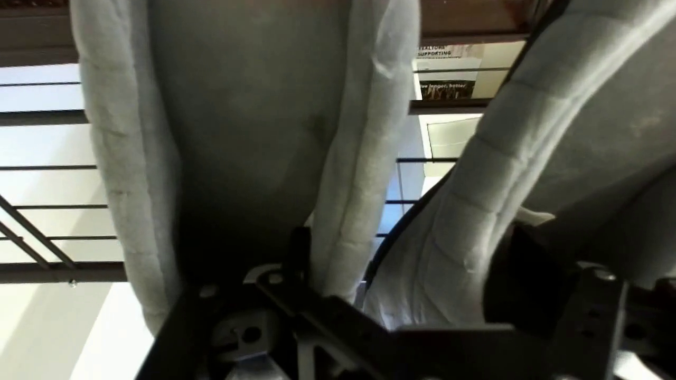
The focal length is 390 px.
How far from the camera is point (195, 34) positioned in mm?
109

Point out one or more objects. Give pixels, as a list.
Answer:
- slippers [358,158]
